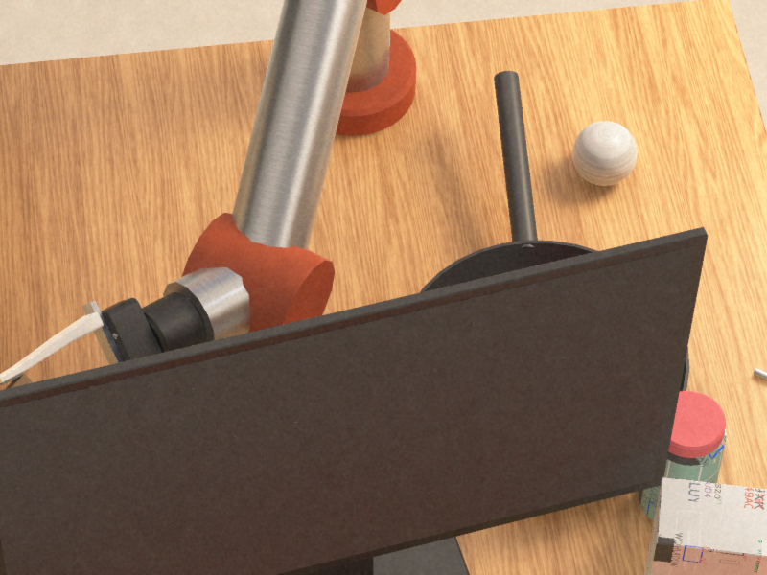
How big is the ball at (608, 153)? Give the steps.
Actual span ≈ 5.6 cm
Edges: (572, 153), (637, 153)
Span in the image = 637 − 572 = 65 px
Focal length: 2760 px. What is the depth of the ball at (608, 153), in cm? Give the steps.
Distance from the camera = focal length × actual span / span in the image = 2760 × 5.6 / 65 = 237.8 cm
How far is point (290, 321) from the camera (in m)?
2.202
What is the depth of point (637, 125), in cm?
247.6
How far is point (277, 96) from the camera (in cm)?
223.4
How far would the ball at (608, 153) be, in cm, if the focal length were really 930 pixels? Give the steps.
Distance from the camera = focal length × actual span / span in the image = 930 × 5.6 / 65 = 80.1 cm
